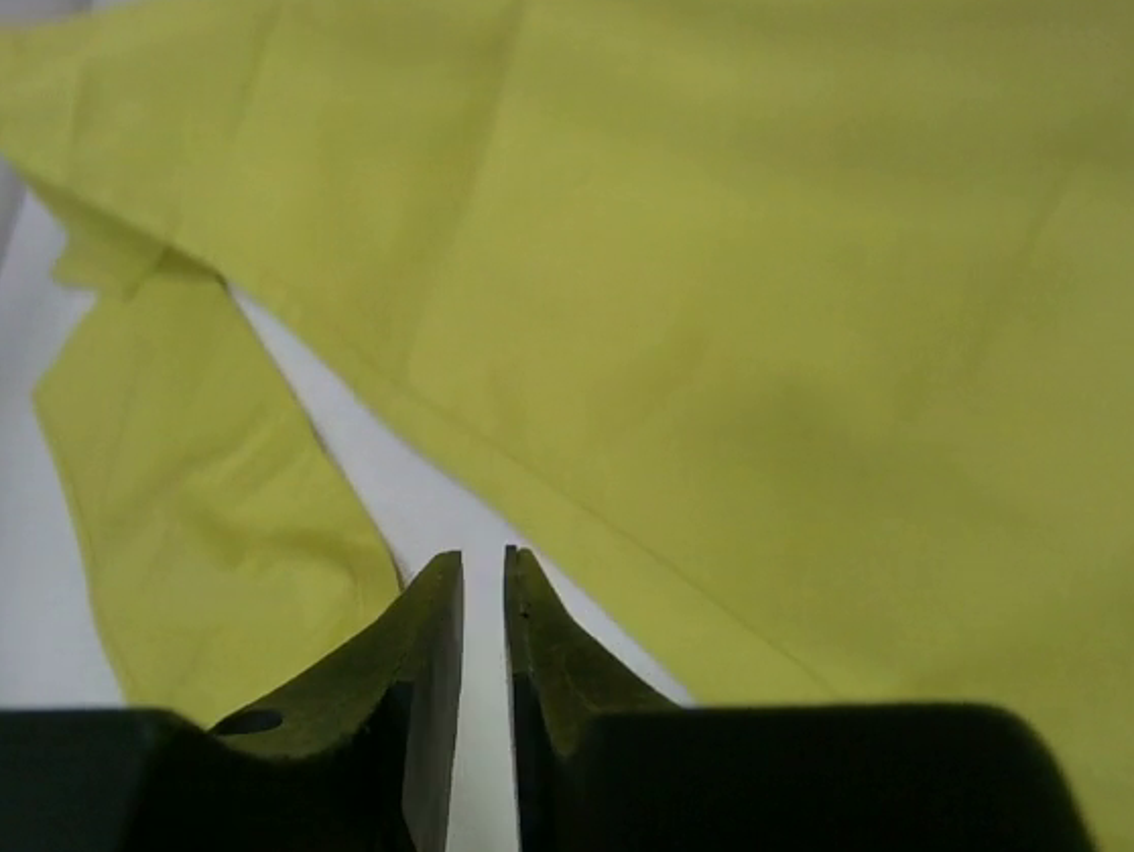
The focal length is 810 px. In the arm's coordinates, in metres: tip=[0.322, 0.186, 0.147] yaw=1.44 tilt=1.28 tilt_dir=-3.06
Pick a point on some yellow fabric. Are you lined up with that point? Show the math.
Yellow fabric: pixel (754, 273)
Going straight down, the gripper lands at: (720, 631)
Error right in the image: about 0.026 m
Error up in the image: about 0.110 m
Image right, in the arm's axes = (cos(yaw), sin(yaw)) = (cos(1.44), sin(1.44)) = (0.130, 0.991)
Image up, in the arm's axes = (-sin(yaw), cos(yaw)) = (-0.991, 0.130)
Move = error right * image right + error up * image up = 0.026 * (0.130, 0.991) + 0.110 * (-0.991, 0.130) = (-0.106, 0.040) m
Target = tip + move = (0.322, 0.186) + (-0.106, 0.040) = (0.216, 0.226) m
Distance to move = sqrt((-0.106)^2 + 0.040^2) = 0.113 m
Lined up (within 0.02 m)? 0.113 >= 0.02, so no
